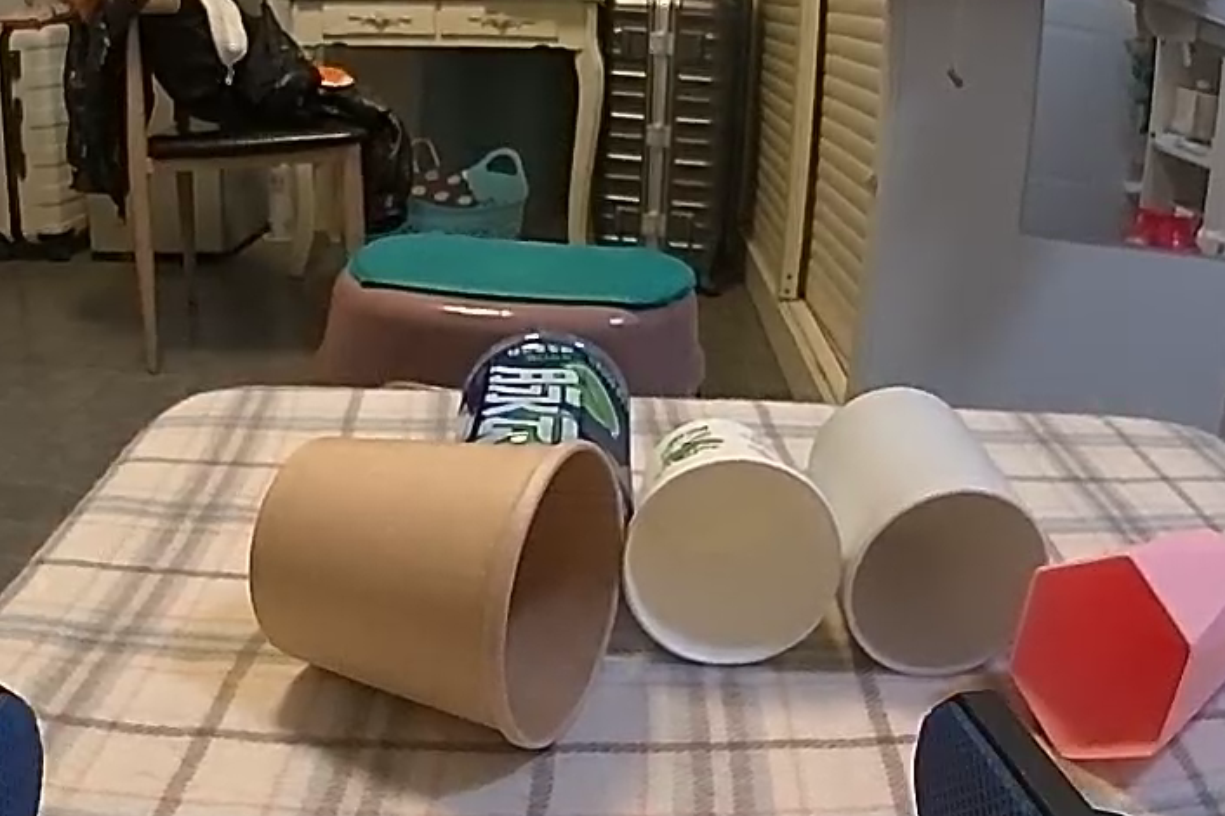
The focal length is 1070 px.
### Which sits closer to the frame's left border: the plain white cylindrical cup at <944, 554> or the brown paper cup at <450, 579>?
Options: the brown paper cup | the plain white cylindrical cup
the brown paper cup

### Would lifting the plain white cylindrical cup at <944, 554> straight up in the picture leave it on the right side of the image?
Options: no | yes
yes

